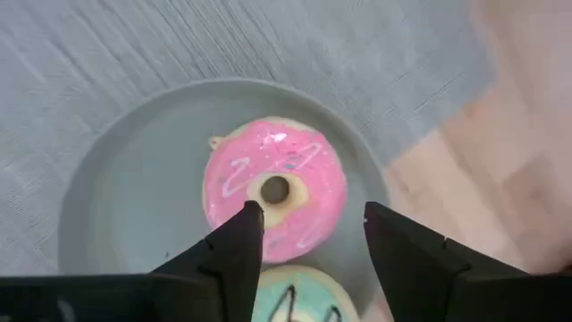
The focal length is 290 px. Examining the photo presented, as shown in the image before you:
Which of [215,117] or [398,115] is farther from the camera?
[398,115]

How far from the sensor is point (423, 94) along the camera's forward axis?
198 millimetres

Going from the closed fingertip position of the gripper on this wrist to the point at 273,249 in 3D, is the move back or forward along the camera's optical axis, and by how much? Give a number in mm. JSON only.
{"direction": "forward", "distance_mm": 46}

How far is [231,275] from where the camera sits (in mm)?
65

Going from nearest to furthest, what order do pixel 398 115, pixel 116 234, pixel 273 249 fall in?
pixel 273 249
pixel 116 234
pixel 398 115

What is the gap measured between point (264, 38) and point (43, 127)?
13.7 centimetres

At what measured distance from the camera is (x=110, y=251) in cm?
17.8

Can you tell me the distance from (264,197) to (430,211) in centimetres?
13.5

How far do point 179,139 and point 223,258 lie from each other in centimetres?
12.4

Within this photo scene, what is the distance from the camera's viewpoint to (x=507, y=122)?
8.38 inches

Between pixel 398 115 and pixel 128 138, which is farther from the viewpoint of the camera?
pixel 398 115

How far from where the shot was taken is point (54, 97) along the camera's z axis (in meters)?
0.16

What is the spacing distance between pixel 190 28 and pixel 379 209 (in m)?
0.14

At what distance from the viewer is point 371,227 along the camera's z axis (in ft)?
0.32

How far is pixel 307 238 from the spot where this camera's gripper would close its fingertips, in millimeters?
54

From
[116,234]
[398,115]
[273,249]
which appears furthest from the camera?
[398,115]

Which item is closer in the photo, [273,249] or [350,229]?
[273,249]

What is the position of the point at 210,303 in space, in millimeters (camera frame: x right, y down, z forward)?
(-14, 26, 54)

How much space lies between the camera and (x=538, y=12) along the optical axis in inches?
7.90

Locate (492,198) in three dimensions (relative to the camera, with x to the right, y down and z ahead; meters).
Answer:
(0.160, 0.027, 0.224)

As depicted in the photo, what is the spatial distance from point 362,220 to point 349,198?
0.060 ft

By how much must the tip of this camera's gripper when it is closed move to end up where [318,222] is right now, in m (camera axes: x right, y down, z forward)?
(0.007, 0.014, 0.049)

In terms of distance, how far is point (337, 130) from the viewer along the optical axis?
19.2 centimetres

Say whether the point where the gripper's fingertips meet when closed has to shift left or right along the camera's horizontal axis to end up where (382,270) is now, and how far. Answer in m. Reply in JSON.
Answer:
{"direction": "right", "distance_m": 0.019}

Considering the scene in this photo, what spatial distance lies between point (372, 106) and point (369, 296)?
0.445ft

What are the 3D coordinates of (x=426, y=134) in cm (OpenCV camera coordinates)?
(9.9, -2.0, 20.4)

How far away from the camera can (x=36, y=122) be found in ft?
0.53
